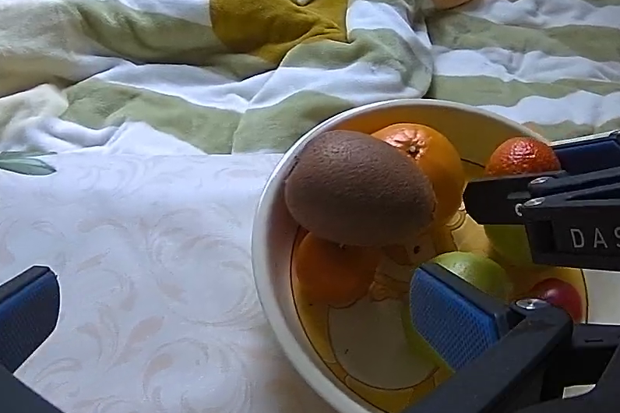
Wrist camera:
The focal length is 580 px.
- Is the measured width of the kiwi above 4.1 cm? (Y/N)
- Y
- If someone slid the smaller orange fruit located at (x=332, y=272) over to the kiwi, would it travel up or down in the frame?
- up
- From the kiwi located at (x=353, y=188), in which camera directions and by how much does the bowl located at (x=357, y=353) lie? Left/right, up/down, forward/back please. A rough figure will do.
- 1 cm to the right, 8 cm down and 2 cm forward
